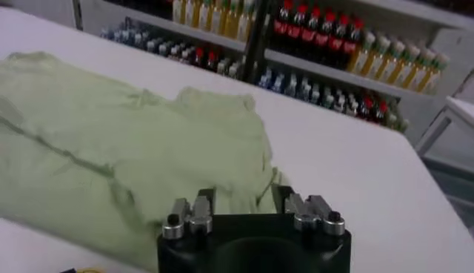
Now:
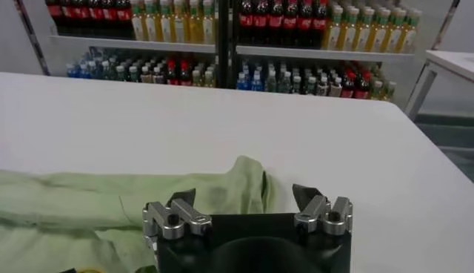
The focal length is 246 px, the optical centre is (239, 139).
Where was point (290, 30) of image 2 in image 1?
[320, 47]
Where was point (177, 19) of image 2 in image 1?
[215, 11]
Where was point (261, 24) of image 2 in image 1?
[293, 35]
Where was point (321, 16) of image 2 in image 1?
[353, 40]
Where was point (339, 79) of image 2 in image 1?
[356, 105]
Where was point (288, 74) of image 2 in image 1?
[308, 88]
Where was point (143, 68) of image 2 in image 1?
[172, 49]
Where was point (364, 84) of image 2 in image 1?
[378, 115]
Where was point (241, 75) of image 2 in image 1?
[263, 78]
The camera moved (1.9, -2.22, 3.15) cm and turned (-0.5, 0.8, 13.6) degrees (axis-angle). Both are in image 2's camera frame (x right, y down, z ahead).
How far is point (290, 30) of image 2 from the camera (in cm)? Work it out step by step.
Same point in image 1: (320, 47)
Lens distortion: small
With the camera's turn undone = (320, 47) rotated by (0.5, -0.8, -13.6) degrees = (292, 29)
Disparity in x = 292 - 290 = 2 px, too small to triangulate
Estimated depth ≈ 120.5 cm
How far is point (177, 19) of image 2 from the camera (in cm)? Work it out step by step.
Same point in image 1: (215, 11)
Lens distortion: small
With the camera's turn undone = (215, 11) rotated by (0.5, -0.8, -13.6) degrees = (182, 18)
Disparity in x = 182 - 177 = 5 px, too small to triangulate
Estimated depth ≈ 121.0 cm
